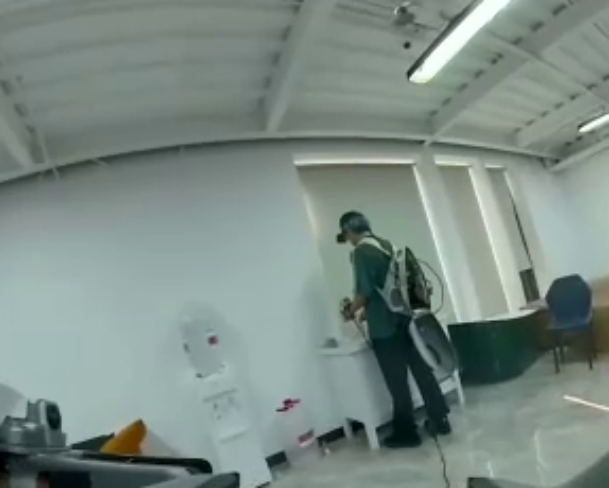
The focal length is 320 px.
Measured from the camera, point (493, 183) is 13.0 ft away.
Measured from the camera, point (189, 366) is 7.1 ft away.
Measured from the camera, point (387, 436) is 6.4 ft away.
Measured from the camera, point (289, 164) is 9.7 ft away.
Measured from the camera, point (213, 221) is 8.5 ft away.
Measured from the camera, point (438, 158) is 12.3 ft away.
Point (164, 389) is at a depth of 6.8 ft.
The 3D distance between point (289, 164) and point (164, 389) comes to 7.0 ft.
